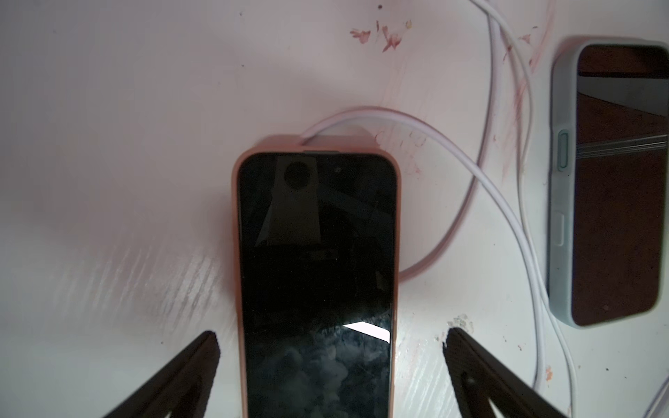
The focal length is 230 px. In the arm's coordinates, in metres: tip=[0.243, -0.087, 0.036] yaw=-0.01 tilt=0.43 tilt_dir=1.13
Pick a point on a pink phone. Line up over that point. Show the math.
Pink phone: at (314, 270)
Going straight down, the gripper lands at: (325, 316)
Error right in the image ≈ -0.005 m
Error up in the image ≈ 0.022 m
Image right, in the arm's axes = (cos(yaw), sin(yaw)) = (cos(-0.01), sin(-0.01)) = (1.000, -0.010)
Image up, in the arm's axes = (-sin(yaw), cos(yaw)) = (0.010, 1.000)
Move = error right · image right + error up · image up = -0.005 · (1.000, -0.010) + 0.022 · (0.010, 1.000) = (-0.005, 0.022) m
New position = tip + move = (0.243, -0.087) + (-0.005, 0.022) = (0.238, -0.065) m
Length of the move = √((-0.005)² + 0.022²) = 0.023 m
Lined up before the move (within 0.02 m)? 0.023 ≥ 0.02, so no
